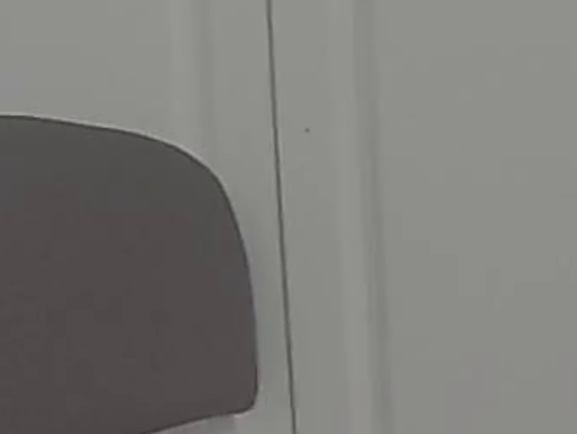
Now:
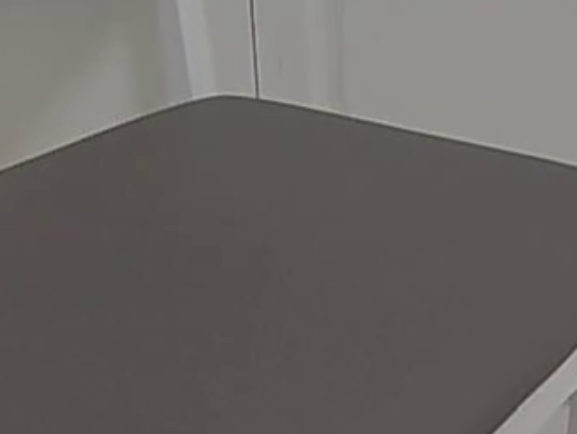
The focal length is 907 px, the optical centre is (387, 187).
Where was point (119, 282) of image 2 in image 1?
out of view
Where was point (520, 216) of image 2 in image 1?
out of view
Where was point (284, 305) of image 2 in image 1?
out of view
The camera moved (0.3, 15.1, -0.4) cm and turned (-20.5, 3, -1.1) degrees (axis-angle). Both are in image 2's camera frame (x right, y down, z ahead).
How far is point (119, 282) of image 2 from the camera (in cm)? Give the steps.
Match in image 1: out of view, so can't triangulate
Depth by eye ≈ 41.3 cm
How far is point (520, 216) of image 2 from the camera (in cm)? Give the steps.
Match in image 1: out of view, so can't triangulate
Depth by eye ≈ 47.6 cm
